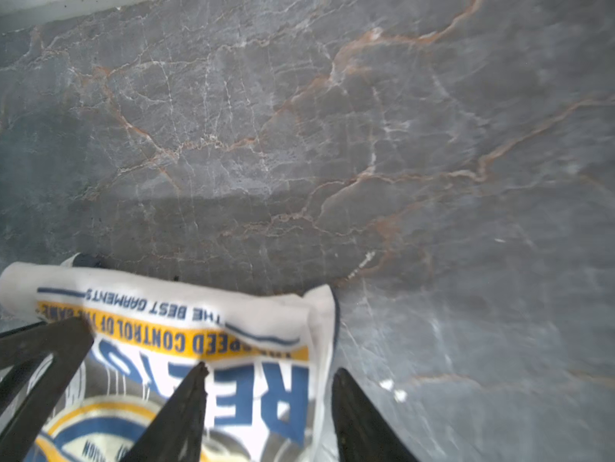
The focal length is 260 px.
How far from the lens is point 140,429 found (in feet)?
0.372

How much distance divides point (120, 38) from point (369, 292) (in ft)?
0.720

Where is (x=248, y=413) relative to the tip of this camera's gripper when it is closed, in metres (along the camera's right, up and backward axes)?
(-0.010, -0.021, -0.013)

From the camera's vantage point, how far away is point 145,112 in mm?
155

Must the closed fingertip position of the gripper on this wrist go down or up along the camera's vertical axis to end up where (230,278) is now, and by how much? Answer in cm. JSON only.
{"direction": "up", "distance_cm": 2.4}

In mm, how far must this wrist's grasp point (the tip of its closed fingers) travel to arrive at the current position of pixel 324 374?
33

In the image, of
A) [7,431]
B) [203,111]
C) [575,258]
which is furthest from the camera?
[203,111]

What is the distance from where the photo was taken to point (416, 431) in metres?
0.134

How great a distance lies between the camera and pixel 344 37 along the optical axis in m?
0.142

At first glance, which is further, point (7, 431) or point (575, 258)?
point (575, 258)

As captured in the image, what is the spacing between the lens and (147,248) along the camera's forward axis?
15.3 cm

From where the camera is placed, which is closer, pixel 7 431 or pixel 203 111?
pixel 7 431

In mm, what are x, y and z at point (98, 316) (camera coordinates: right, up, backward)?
(-100, -38, -110)

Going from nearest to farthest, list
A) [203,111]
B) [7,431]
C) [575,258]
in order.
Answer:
1. [7,431]
2. [575,258]
3. [203,111]

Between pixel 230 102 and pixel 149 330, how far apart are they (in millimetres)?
123

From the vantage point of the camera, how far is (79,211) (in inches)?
6.29

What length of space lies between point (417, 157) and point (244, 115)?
0.096 metres

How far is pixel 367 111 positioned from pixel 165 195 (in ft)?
0.413

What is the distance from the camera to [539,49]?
13.2cm

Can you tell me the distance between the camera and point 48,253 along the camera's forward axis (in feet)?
0.532

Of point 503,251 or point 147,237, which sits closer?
point 503,251

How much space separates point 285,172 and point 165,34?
118 mm

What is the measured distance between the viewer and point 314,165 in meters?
0.142

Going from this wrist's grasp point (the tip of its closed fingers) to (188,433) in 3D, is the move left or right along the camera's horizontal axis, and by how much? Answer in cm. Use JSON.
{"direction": "left", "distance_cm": 1.9}

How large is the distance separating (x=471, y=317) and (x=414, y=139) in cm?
8.3

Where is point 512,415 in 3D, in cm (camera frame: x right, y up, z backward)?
(9.0, -7.7, -13.1)

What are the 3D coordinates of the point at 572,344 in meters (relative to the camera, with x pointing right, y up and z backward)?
(0.111, -0.045, -0.129)
